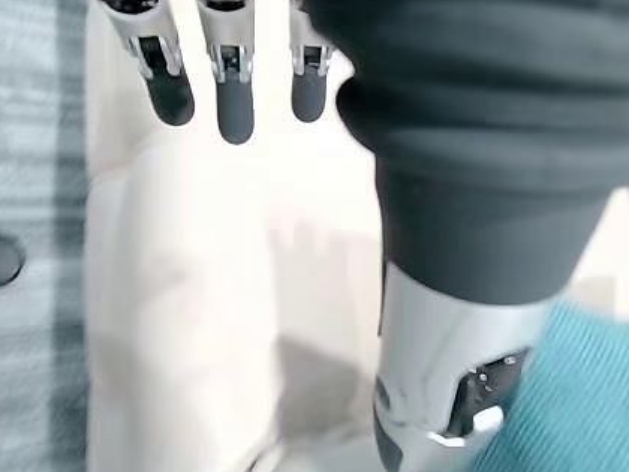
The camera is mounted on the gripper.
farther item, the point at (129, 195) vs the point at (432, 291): The point at (129, 195)
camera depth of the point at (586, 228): 6 cm
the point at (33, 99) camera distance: 54 cm
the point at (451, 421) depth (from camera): 8 cm
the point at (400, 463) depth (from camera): 10 cm
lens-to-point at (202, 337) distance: 27 cm
